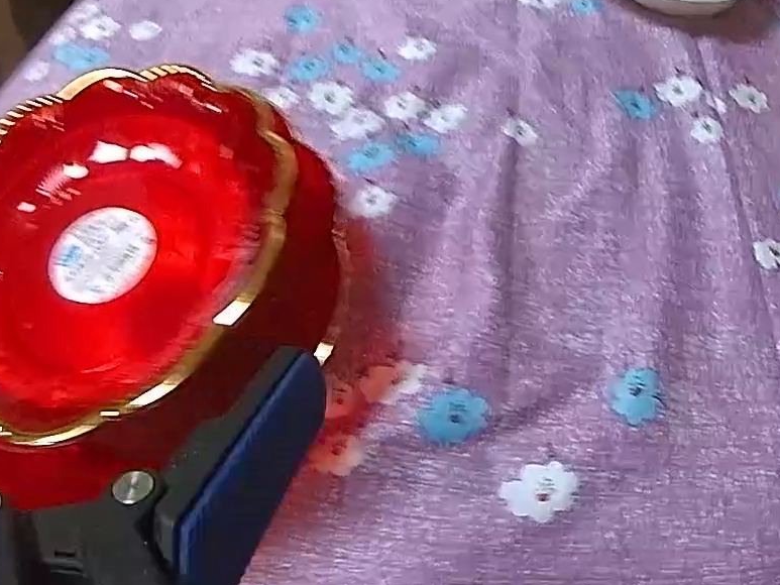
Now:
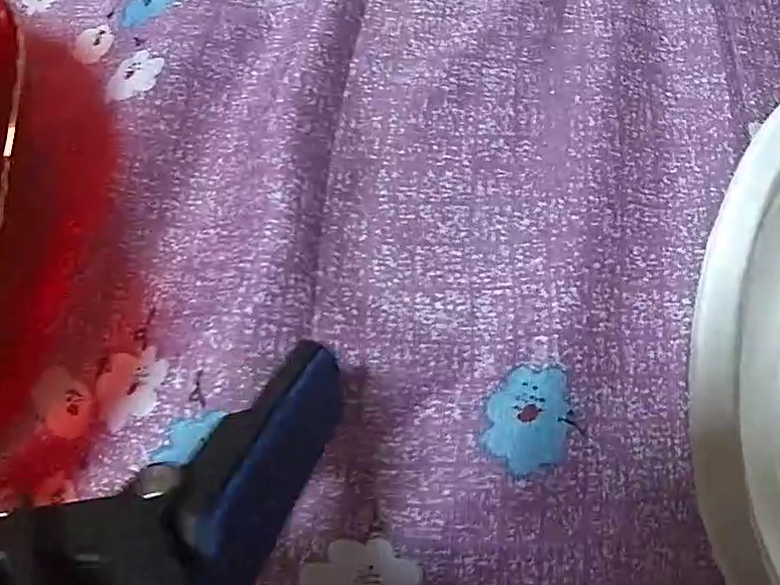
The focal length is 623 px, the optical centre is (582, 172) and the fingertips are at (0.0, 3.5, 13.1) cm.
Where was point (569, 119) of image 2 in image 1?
[646, 241]
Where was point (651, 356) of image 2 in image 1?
[701, 368]
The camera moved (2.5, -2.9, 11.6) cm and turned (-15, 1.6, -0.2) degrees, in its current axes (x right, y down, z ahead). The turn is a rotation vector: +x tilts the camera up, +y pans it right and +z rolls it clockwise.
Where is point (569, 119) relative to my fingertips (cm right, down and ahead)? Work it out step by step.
In image 1: (646, 241)
Lens distortion: small
Without the rotation = (646, 241) rotated by (15, -1.6, 0.2) degrees = (629, 77)
Disparity in x = 629 − 569 = 60 px
Pixels from centre = 629 − 582 = 47 px
Depth = (focal length × move right − pixels from centre × move ahead) / disparity = (623 × 2.5 − 47 × 11.6) / 60 = (1557.5 − 545.2) / 60 = 1012.3 / 60 = 16.9 cm
Right of the camera = (x − centre x) × depth / focal length = (569 − 582) × 16.9 / 623 = -0.4 cm
Down from the camera = (y − centre y) × depth / focal length = (119 − 172) × 16.9 / 623 = -1.4 cm
From the fingertips = (right, down, depth) − fingertips = (-0.4, -1.4, 16.9) − (0.0, 3.5, 13.1) = (-0.4, -4.9, 3.8) cm
Between the fingers? no
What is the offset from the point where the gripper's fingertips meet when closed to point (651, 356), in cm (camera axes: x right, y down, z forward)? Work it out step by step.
In image 1: (701, 368)
Lens distortion: small
Without the rotation = (701, 368) rotated by (15, -1.6, 0.2) degrees = (678, 199)
Disparity in y = 199 − 356 = -157 px
Pixels from centre = 199 − 172 = 27 px
Depth = (focal length × move down − pixels from centre × move ahead) / disparity = (623 × (-2.9) − 27 × 11.6) / (-157) = (-1806.7 − 313.2) / (-157) = -2119.9 / (-157) = 13.5 cm
Right of the camera ≈ 1.6 cm
Down from the camera ≈ 4.1 cm
From the fingertips = (right, down, depth) − fingertips = (1.6, 4.1, 13.5) − (0.0, 3.5, 13.1) = (1.6, 0.6, 0.4) cm
Between the fingers? yes
